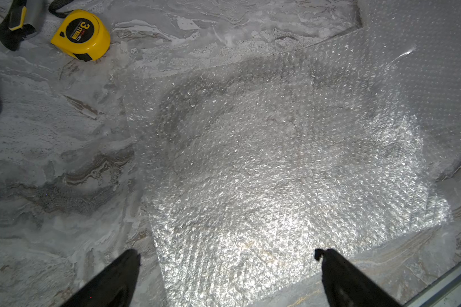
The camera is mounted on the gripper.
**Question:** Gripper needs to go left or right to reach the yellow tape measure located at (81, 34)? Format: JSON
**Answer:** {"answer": "left"}

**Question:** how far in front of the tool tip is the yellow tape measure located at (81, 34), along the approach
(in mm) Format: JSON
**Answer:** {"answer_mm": 223}

